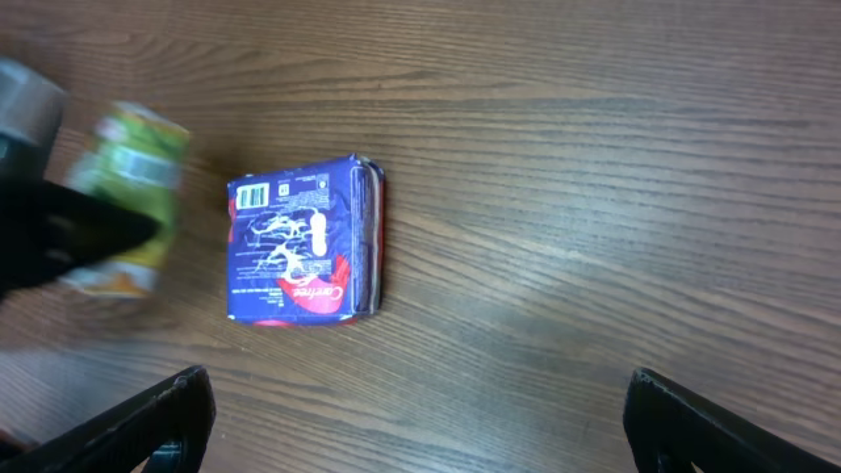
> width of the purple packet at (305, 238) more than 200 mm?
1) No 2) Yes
1
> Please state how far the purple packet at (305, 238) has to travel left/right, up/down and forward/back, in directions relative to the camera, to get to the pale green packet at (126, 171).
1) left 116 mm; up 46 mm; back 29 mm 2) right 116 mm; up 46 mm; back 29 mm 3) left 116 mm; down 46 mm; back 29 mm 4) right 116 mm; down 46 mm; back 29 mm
1
